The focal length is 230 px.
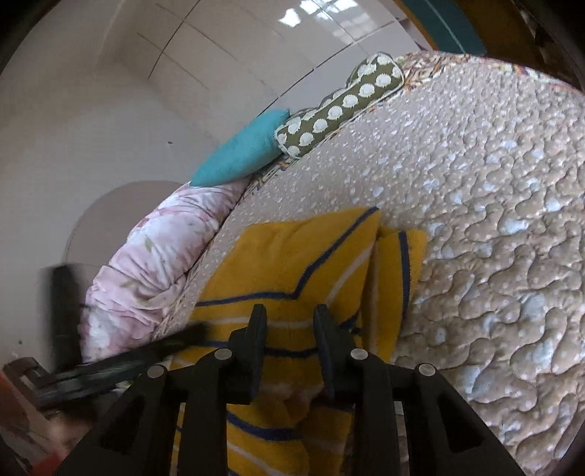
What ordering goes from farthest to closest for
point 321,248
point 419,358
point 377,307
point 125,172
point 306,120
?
point 125,172 → point 306,120 → point 321,248 → point 377,307 → point 419,358

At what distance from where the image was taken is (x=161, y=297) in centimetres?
55.9

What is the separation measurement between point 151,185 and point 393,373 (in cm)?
194.3

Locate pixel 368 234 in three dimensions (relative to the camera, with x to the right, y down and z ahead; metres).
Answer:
(0.050, -0.003, 0.144)

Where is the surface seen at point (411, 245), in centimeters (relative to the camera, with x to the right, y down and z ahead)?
(7.7, 0.4, 13.2)

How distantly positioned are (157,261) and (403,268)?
2.109 ft

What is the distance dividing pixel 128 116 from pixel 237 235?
6.759ft

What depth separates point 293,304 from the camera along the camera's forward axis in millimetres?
137

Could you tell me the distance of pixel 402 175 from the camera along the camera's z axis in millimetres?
217

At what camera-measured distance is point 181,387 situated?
0.199 ft

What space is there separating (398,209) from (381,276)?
0.090 metres

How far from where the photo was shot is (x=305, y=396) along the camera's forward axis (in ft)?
0.320

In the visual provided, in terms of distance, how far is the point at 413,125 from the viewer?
26.8 centimetres

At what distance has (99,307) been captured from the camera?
1.529 ft

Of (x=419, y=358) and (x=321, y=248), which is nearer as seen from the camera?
(x=419, y=358)

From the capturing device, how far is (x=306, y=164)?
19.30 inches

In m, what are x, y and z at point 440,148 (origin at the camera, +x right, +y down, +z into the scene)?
(0.161, -0.099, 0.194)

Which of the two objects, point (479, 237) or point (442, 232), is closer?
point (479, 237)

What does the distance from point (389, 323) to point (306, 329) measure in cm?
4.8

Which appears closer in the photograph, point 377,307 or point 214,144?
point 377,307

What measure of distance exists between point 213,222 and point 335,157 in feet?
1.644

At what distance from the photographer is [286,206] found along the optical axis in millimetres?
406

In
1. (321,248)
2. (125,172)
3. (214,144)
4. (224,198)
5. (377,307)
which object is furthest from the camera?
(214,144)
